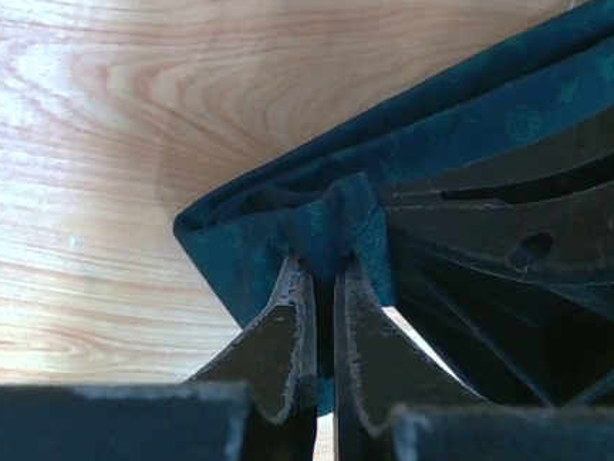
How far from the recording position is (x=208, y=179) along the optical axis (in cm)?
18.4

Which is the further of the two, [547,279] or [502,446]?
[547,279]

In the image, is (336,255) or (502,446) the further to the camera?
(336,255)

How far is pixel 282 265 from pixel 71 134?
2.92 inches

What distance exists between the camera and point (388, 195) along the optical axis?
15.3 cm

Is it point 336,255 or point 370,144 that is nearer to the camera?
point 336,255

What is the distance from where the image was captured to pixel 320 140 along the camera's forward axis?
18.4cm

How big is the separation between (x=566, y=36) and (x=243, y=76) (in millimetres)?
102

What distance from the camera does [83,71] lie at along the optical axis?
0.531 feet

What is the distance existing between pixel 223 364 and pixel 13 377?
0.138 metres

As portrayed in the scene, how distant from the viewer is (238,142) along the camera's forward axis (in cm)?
18.1

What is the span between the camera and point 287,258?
137 millimetres

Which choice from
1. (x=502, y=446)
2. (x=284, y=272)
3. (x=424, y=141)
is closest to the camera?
(x=502, y=446)

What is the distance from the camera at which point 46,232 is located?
0.584 ft

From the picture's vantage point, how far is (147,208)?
0.183m

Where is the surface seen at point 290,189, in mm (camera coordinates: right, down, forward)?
(-5, -12, 184)

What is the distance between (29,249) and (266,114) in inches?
3.07

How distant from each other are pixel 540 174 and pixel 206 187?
100 millimetres

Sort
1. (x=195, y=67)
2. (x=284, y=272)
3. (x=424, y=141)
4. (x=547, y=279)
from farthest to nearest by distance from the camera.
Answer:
(x=424, y=141), (x=195, y=67), (x=284, y=272), (x=547, y=279)

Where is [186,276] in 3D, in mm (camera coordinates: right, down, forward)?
(-37, 14, 196)

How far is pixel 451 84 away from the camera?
7.30 inches

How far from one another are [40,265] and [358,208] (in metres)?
0.099

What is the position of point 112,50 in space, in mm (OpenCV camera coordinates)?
(-51, -48, 161)
